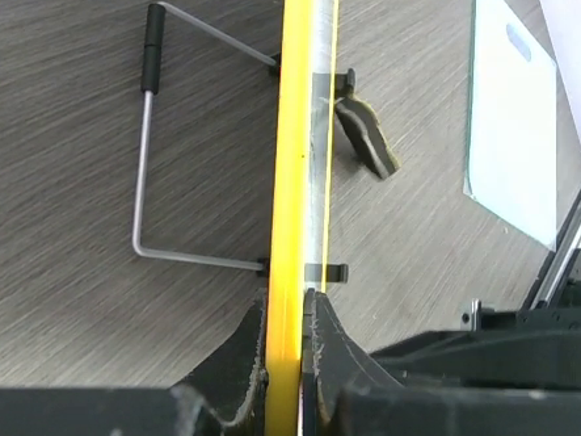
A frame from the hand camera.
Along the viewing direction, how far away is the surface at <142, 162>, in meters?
0.302 meters.
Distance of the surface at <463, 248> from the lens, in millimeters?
556 millimeters.
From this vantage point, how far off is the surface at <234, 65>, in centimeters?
36.1 centimeters.
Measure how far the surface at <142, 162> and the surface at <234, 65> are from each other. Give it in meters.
0.105 meters.
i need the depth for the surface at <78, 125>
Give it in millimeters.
281 millimeters.
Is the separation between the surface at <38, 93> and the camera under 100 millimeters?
No.
